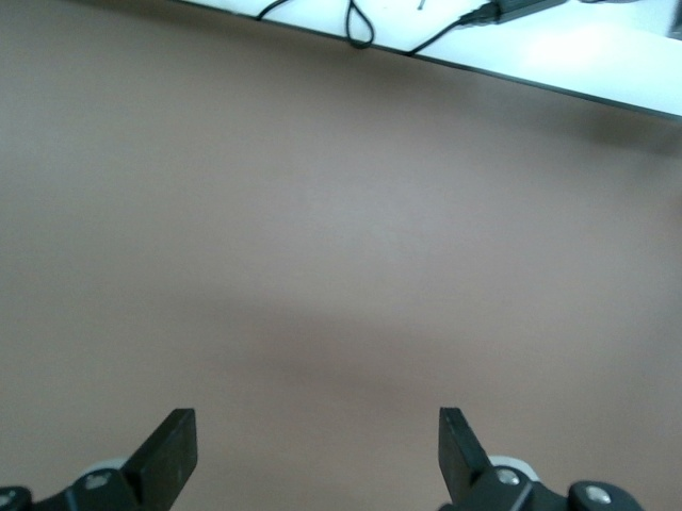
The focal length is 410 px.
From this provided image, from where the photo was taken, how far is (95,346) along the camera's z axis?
0.581 m

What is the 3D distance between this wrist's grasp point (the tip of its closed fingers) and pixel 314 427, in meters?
0.450

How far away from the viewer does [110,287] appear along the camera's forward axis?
580 mm

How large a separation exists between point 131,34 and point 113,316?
399 mm

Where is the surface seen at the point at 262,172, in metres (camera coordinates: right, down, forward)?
(-0.114, -0.122, 0.576)

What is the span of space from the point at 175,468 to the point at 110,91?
1.988ft

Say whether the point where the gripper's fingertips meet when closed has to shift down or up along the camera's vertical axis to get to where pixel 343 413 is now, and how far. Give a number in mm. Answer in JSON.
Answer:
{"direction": "down", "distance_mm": 153}

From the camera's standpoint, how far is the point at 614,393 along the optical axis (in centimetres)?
57.4

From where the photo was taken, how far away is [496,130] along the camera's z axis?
22.51 inches

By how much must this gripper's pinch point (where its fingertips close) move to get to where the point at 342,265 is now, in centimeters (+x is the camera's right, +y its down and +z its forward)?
(0.8, -5.5, 41.2)

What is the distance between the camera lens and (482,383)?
0.575 m

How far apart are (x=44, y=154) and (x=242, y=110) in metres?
0.289

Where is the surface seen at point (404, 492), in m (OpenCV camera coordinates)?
(0.085, 0.328, 0.578)

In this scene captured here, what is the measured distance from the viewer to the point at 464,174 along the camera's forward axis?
1.879 ft

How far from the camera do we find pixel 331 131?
0.574 meters

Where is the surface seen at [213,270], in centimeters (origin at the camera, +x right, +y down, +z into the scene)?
(-18.3, 1.5, 57.8)

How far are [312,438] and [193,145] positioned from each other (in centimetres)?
44.4

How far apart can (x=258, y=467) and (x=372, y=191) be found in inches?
16.59

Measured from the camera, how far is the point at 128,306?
0.580 m

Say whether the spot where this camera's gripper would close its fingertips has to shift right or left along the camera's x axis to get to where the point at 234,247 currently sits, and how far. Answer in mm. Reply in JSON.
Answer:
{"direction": "left", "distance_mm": 142}

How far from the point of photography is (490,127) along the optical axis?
572 mm

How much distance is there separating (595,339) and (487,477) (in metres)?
0.568
